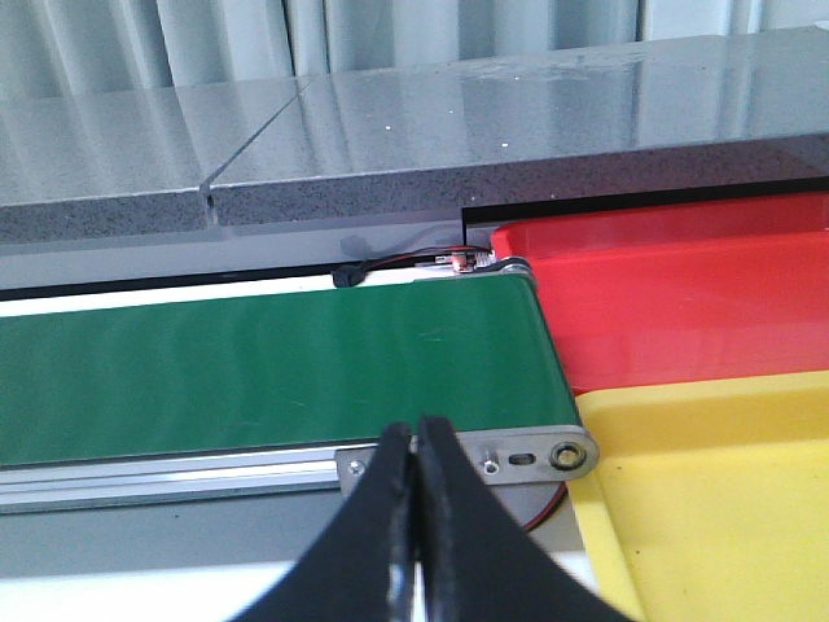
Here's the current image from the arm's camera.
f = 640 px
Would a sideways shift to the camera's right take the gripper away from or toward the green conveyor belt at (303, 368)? away from
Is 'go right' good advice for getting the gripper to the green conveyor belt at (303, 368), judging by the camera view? no
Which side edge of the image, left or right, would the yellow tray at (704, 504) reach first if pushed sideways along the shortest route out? right
